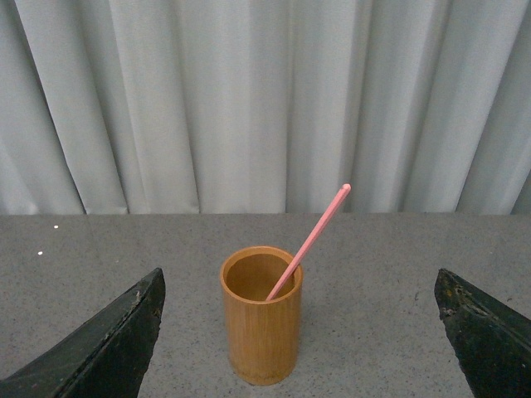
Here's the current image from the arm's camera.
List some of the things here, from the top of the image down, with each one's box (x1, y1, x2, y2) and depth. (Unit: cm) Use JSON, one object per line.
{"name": "gray curtain", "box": [0, 0, 531, 214], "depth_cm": 56.6}
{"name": "pink straw", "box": [266, 184, 351, 301], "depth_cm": 29.8}

